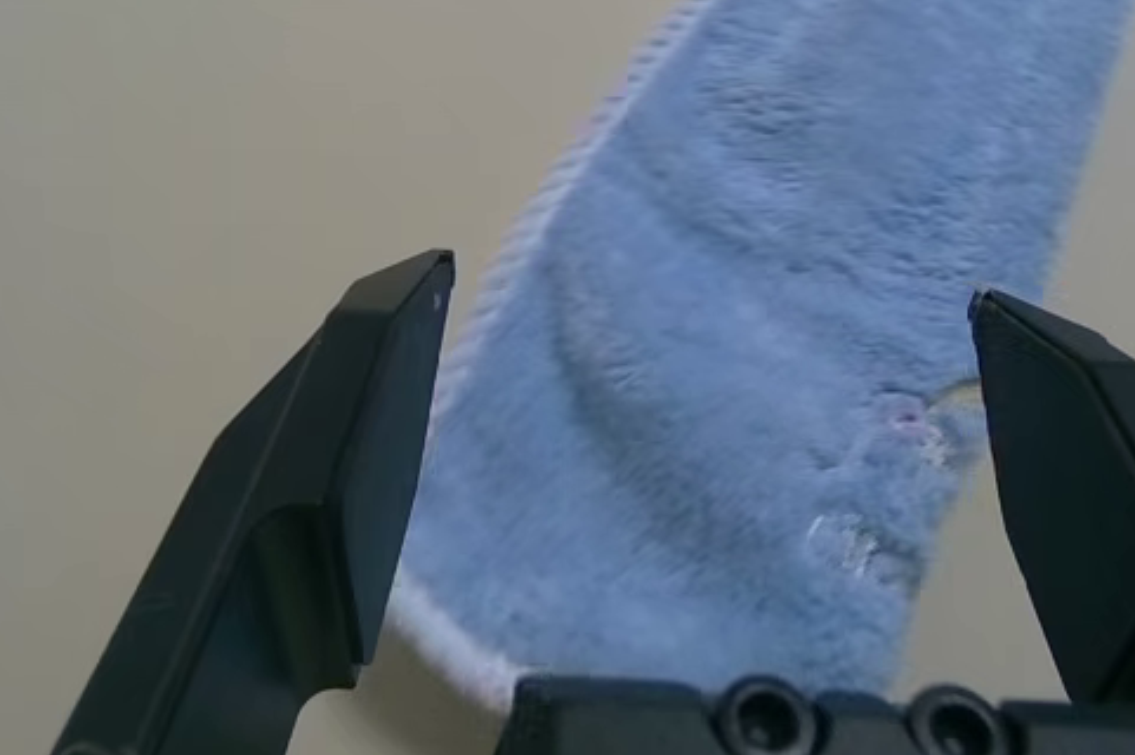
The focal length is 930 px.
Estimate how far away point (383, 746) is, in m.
0.182
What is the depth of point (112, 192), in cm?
24.2
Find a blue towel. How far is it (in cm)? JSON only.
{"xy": [709, 430], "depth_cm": 19.2}
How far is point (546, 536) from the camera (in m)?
0.185
